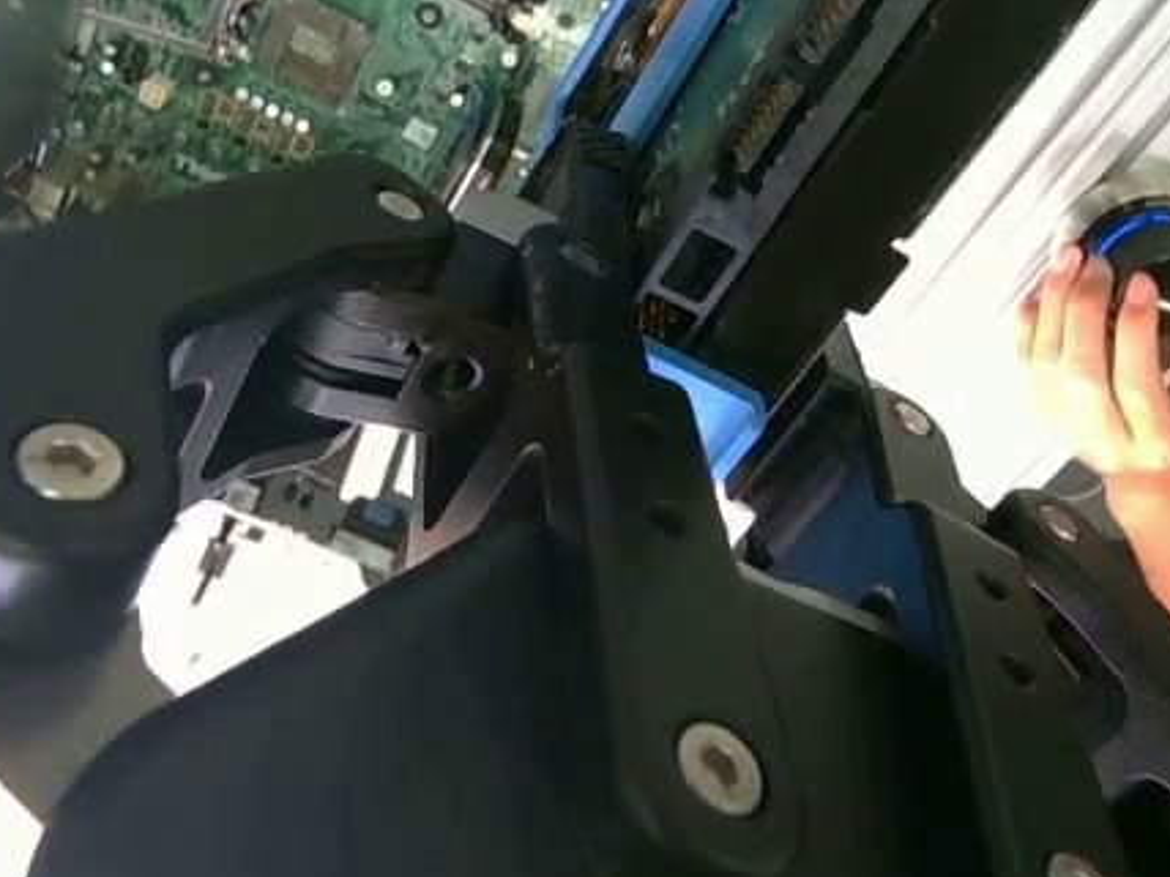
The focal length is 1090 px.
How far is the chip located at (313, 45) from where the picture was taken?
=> around 46.7 centimetres
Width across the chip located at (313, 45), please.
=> around 4.1 centimetres
